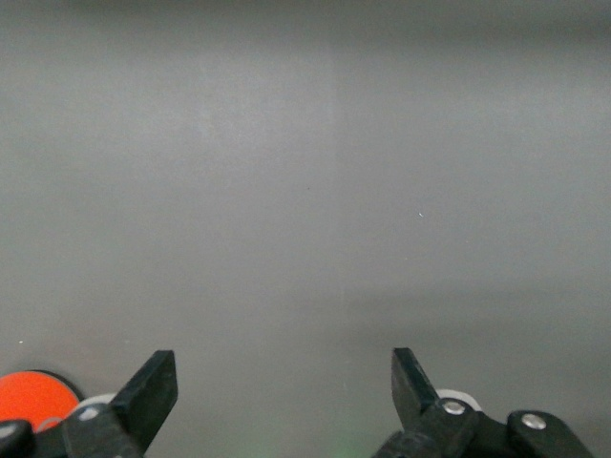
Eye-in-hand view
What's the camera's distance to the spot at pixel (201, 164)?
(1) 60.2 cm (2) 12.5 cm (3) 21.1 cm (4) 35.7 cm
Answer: (1)
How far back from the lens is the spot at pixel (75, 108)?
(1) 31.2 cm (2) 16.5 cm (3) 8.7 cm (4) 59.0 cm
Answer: (4)
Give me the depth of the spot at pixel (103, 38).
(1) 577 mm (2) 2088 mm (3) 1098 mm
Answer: (1)
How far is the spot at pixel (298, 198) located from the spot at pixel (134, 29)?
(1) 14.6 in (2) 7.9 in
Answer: (1)
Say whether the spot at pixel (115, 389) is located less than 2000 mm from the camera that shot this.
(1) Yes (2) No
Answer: (1)
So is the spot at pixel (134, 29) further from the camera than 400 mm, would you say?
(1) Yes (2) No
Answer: (1)
